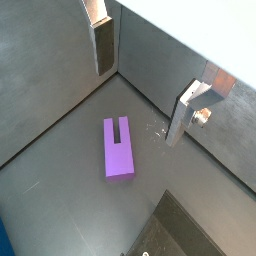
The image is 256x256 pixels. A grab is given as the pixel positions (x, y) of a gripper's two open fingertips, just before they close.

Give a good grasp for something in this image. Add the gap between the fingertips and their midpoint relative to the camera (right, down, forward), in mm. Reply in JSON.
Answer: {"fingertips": [[99, 152], [135, 146]], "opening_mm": 73, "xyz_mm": [-14, 31, 320]}

